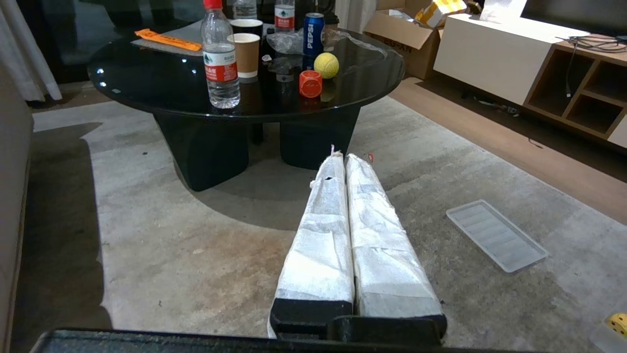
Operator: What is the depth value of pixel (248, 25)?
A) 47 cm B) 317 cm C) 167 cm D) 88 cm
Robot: D
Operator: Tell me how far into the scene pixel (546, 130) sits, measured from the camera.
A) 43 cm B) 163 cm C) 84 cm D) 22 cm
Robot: B
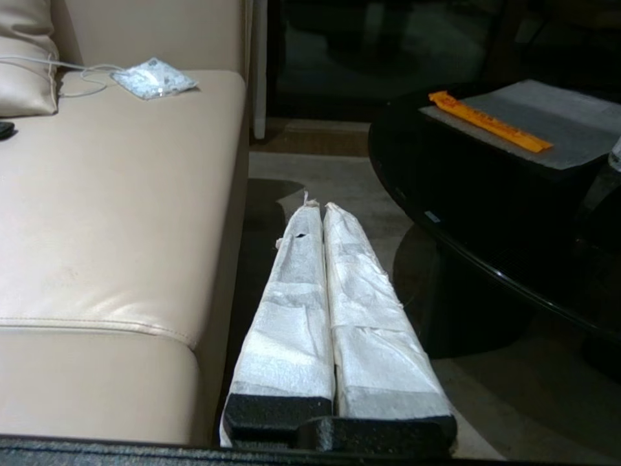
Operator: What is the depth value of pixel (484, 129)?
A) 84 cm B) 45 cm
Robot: A
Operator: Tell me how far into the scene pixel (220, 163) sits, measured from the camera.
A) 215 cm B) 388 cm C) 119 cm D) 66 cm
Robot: D
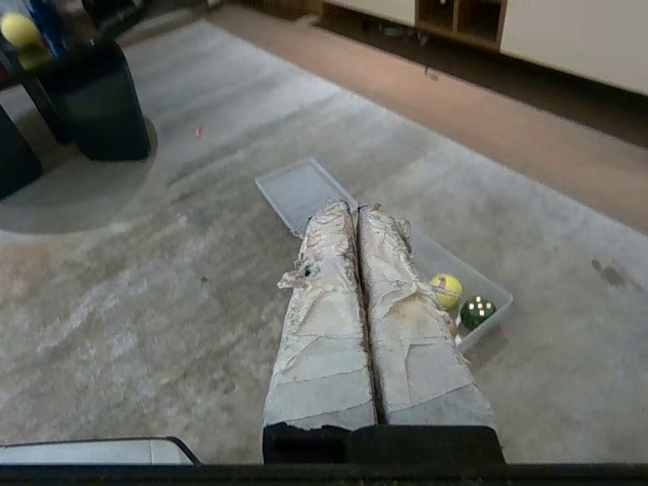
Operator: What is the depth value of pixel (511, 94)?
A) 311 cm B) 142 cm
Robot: B
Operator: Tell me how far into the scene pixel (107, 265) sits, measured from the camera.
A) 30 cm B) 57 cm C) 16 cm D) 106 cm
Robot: D
